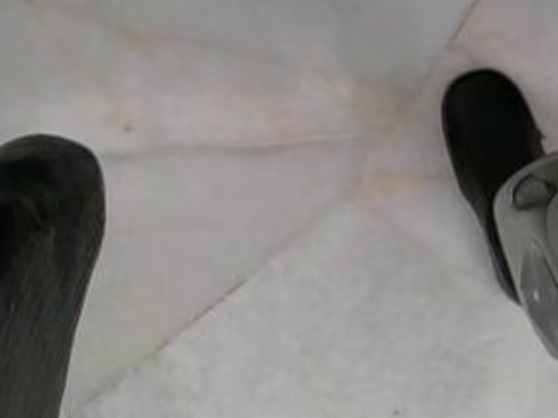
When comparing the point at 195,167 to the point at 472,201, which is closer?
the point at 472,201

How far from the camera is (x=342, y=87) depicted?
0.632 meters

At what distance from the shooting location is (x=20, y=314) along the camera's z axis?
73 mm

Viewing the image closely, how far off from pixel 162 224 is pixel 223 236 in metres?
0.053

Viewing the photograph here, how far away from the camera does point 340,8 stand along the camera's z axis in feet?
2.031

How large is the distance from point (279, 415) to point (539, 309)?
410mm

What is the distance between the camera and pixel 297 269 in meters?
0.667

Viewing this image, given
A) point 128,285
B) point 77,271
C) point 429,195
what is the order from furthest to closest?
1. point 128,285
2. point 429,195
3. point 77,271

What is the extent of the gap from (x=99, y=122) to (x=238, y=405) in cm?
26.7

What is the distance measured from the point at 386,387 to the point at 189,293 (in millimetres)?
181

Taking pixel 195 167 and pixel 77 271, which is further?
pixel 195 167

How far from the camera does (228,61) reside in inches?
25.26

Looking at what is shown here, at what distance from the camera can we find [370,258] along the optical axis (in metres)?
0.655

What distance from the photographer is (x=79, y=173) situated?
0.313 ft

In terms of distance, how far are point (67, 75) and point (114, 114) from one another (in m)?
0.052

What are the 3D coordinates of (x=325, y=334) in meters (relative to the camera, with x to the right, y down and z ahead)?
(0.038, 0.103, 0.674)

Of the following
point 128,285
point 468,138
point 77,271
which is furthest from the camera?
point 128,285

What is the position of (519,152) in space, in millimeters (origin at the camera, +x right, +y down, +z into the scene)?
(174, -41, 571)

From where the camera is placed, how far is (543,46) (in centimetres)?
60.2

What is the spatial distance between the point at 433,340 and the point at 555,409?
0.111 metres

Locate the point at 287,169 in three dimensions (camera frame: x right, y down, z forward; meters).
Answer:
(0.007, -0.032, 0.652)

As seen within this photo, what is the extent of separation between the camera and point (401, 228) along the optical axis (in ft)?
2.121

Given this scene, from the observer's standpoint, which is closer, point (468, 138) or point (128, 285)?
point (468, 138)
